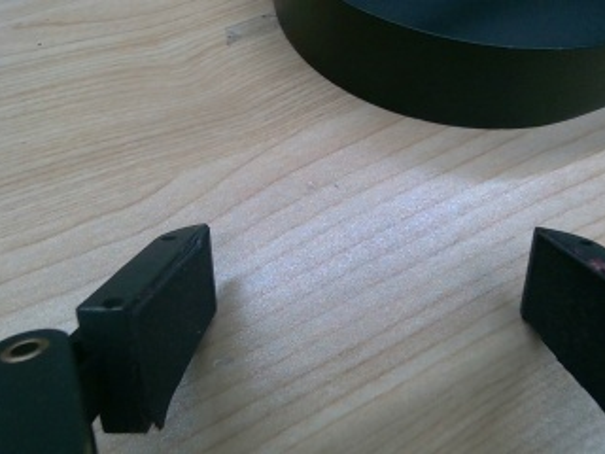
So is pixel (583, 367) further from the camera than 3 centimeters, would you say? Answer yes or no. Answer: yes
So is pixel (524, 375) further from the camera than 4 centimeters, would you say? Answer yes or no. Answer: yes
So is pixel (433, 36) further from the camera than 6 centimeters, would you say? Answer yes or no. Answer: yes
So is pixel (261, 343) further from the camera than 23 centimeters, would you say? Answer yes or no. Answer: no
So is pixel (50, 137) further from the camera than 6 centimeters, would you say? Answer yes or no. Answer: yes
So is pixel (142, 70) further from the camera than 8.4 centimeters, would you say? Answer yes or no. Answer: yes
